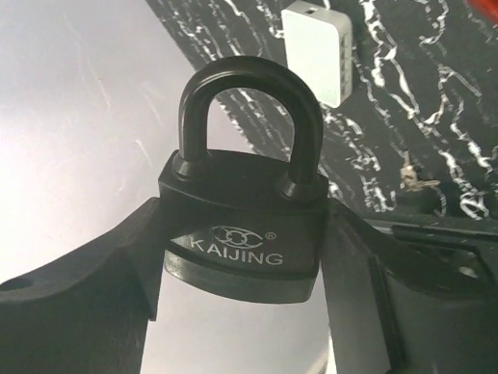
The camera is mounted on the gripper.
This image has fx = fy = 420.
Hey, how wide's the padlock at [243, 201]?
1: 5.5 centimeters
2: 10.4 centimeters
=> 1
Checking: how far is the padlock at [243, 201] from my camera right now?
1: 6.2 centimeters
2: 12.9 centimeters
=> 2
